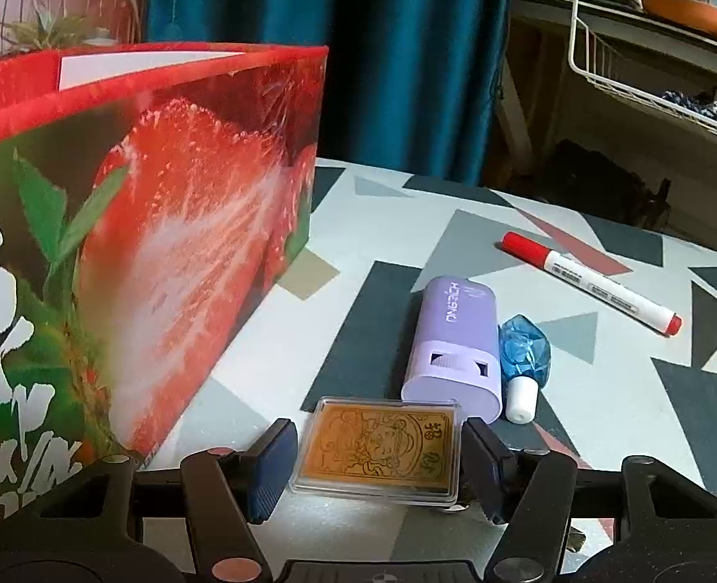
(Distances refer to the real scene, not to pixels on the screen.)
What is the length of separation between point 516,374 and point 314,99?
191 millimetres

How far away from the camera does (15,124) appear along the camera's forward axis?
0.075 meters

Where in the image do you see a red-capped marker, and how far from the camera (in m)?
(590, 282), 0.314 m

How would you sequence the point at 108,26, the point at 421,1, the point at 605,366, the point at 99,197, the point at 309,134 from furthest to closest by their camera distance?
1. the point at 108,26
2. the point at 421,1
3. the point at 309,134
4. the point at 605,366
5. the point at 99,197

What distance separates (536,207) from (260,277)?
339 millimetres

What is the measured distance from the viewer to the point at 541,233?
41.0 cm

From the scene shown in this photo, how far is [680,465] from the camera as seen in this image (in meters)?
0.182

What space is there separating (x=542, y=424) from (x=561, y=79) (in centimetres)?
106.5

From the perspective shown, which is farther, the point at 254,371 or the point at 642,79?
the point at 642,79

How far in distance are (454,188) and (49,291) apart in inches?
17.44

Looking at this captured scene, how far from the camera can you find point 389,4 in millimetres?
492

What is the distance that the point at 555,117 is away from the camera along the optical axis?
1052 millimetres

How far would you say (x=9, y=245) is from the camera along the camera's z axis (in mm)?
81

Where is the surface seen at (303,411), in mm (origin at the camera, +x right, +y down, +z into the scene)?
(-24, 51, 200)

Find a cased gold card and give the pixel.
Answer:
(379,449)

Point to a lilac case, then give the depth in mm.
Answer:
(456, 340), 212 mm

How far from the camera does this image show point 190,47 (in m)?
0.282

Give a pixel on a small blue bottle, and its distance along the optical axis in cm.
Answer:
(520, 363), 21.8 cm

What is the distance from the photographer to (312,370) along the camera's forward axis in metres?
0.222

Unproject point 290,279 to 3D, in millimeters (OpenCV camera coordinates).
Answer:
(-41, -7, 291)

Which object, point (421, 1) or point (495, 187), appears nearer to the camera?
point (421, 1)
